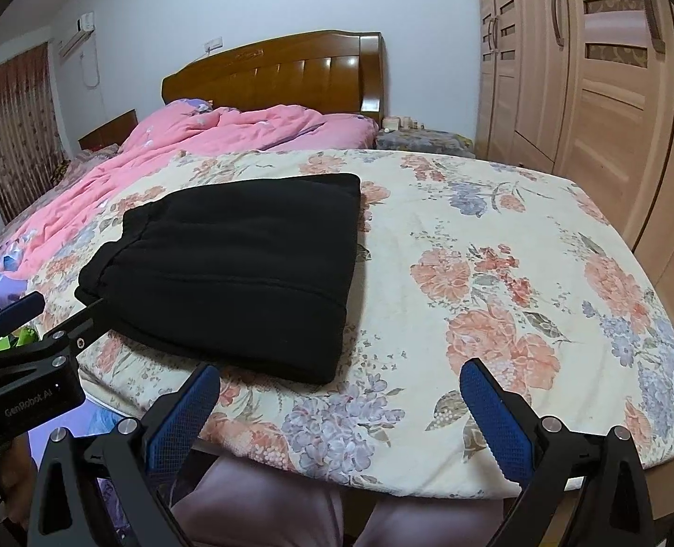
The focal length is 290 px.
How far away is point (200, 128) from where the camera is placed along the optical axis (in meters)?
1.26

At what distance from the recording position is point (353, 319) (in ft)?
0.79

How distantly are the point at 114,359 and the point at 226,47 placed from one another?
2.20 meters

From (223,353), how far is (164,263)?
0.344ft

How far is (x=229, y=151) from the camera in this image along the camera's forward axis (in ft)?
3.12

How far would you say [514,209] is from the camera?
36.2 cm

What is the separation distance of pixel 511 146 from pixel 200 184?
106.3 cm

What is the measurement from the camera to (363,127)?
1.31 metres

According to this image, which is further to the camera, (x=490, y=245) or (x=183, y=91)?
(x=183, y=91)

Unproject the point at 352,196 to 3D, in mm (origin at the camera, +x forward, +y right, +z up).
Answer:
(338, 18, 92)

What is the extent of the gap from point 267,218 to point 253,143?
2.965 ft

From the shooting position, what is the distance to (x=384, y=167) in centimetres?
48.9

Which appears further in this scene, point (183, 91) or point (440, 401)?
point (183, 91)

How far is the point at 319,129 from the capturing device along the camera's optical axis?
4.090 feet

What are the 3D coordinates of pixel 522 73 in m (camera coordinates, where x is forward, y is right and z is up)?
(0.667, 0.638, 0.705)

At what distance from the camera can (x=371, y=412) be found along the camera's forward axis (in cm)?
17.7

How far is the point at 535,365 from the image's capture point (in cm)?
18.3

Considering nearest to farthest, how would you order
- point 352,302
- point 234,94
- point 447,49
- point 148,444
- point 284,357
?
1. point 148,444
2. point 284,357
3. point 352,302
4. point 447,49
5. point 234,94

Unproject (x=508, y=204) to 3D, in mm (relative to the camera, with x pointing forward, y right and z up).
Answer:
(375, 259, 106)

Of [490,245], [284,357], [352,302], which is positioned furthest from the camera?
[490,245]

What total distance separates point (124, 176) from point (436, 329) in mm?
1200

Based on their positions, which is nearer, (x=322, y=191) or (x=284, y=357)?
(x=284, y=357)

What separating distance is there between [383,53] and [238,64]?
953 mm
